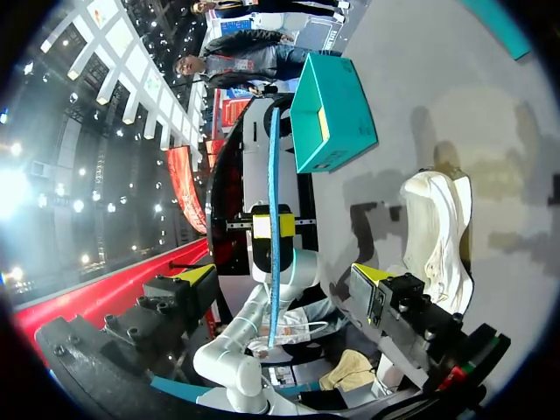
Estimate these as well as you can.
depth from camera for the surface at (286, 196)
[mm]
2769 millimeters.
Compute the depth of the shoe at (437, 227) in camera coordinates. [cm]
18.0 centimeters.
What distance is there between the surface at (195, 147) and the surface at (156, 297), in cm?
746.8 centimeters.
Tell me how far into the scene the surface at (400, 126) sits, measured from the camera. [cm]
32.2 centimeters.
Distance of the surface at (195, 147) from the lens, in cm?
637.9 centimeters.
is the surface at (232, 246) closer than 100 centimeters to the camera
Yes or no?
No.
